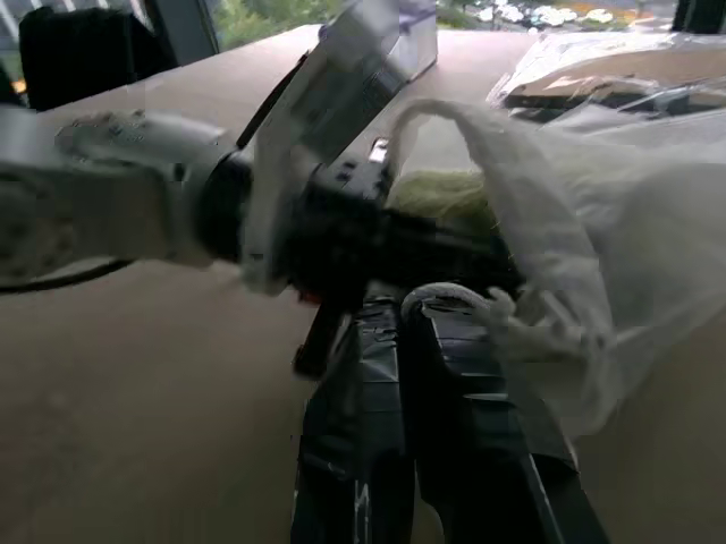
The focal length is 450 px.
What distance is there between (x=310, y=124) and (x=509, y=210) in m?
0.063

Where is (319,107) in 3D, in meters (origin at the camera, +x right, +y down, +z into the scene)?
(-0.011, -0.049, 0.130)

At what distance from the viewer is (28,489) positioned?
0.162 metres

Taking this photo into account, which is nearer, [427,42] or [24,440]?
[24,440]

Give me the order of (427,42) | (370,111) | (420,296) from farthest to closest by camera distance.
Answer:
(427,42) → (370,111) → (420,296)

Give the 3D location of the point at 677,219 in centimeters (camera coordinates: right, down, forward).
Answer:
(9.2, -1.6, 12.7)

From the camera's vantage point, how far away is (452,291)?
0.090 metres

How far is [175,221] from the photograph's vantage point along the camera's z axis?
16.4 cm

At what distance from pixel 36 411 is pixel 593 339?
8.41 inches

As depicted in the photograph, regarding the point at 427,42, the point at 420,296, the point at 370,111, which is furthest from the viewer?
the point at 427,42

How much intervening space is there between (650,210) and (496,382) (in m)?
0.098

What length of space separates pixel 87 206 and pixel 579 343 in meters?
0.161

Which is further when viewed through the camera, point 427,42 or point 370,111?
point 427,42

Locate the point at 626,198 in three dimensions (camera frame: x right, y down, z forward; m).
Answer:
(0.079, -0.023, 0.129)

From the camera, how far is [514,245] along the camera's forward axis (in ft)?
0.365

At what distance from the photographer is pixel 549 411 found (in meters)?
0.063

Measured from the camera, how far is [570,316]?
98 millimetres

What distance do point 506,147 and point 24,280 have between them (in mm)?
173

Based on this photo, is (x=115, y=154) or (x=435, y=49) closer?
(x=115, y=154)

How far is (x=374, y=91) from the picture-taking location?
13.0 cm

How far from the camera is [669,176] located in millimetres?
132

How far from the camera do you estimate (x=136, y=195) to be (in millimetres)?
159

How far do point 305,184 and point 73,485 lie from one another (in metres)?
0.136
